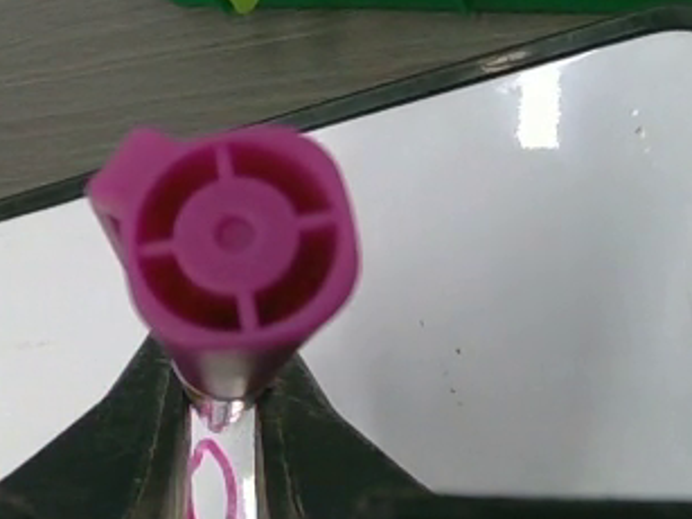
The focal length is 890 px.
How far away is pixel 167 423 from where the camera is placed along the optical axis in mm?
100

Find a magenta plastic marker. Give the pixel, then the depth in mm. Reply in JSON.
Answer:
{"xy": [226, 240], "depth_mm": 59}

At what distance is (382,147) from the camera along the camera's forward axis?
204 millimetres

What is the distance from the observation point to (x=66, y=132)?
1.503ft

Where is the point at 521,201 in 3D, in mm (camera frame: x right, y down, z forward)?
(38, -13, 201)

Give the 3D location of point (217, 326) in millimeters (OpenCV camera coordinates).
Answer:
(-9, 5, 60)

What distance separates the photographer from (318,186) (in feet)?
0.199

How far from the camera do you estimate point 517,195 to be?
20.1 cm

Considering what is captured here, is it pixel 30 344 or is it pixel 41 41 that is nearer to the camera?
pixel 30 344

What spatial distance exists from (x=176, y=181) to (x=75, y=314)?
172 millimetres

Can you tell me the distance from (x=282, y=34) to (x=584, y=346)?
26.4 centimetres

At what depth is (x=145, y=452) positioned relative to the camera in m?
0.091

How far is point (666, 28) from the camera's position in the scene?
0.195 meters

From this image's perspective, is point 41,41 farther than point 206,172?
Yes

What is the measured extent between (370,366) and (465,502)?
0.174 m

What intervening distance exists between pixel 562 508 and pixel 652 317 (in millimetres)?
173

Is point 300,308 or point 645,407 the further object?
point 645,407

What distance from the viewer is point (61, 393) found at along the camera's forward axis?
223mm
